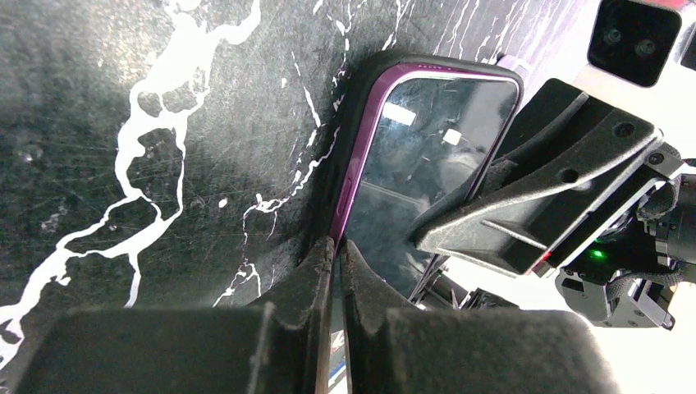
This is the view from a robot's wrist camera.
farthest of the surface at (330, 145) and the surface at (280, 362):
The surface at (330, 145).
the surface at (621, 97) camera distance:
60.3 cm.
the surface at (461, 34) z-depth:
17.4 cm.
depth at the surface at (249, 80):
8.8 cm.
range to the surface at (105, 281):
8.7 cm.
